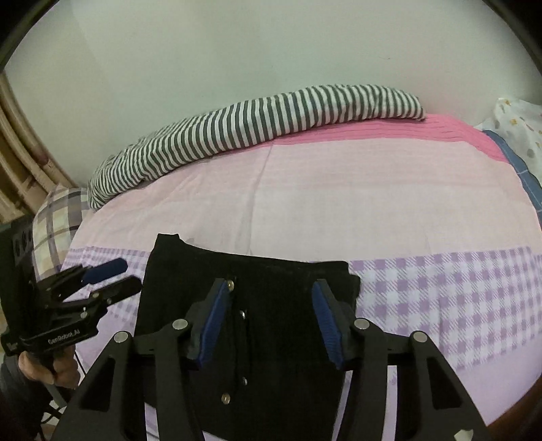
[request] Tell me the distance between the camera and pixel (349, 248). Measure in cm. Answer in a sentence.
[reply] The camera is 22.8 centimeters from pixel (349, 248).
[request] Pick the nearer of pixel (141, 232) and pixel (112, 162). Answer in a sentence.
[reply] That's pixel (141, 232).
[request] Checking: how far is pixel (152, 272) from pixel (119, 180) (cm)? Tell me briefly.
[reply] Somewhere around 37.8 centimeters.
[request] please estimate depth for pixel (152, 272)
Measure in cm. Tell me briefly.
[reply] Around 23.6 centimeters.
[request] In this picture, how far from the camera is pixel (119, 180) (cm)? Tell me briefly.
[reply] Maybe 44.6 centimeters.
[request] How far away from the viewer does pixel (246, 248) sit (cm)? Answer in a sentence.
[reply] It's about 27.1 centimeters away.
